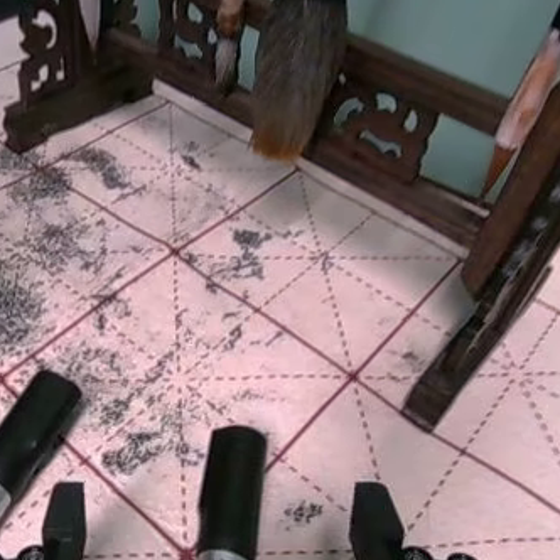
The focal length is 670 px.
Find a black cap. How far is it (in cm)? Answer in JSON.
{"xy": [231, 491], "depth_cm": 21.6}
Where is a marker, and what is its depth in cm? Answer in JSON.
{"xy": [21, 446], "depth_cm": 22.4}
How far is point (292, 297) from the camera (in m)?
0.302
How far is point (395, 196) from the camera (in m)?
0.269
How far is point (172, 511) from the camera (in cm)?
22.9
